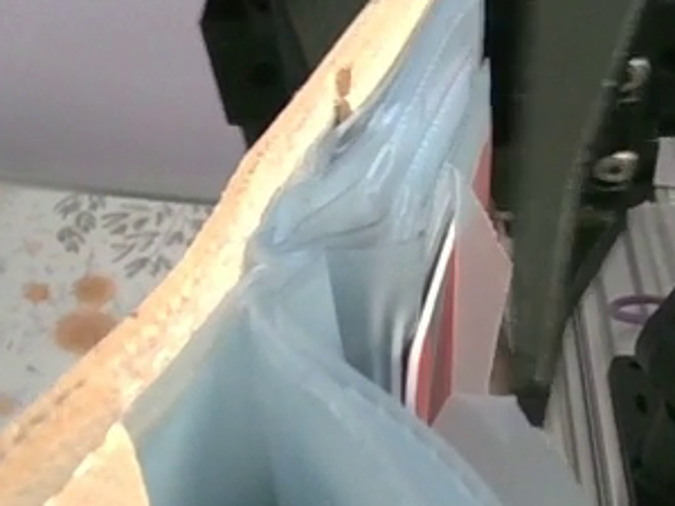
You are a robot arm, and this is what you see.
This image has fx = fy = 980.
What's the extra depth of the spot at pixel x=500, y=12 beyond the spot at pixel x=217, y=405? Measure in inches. About 4 inches.
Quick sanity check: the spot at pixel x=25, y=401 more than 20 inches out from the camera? Yes.
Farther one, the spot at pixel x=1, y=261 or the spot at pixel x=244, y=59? The spot at pixel x=1, y=261.
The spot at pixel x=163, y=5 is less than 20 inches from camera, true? No.
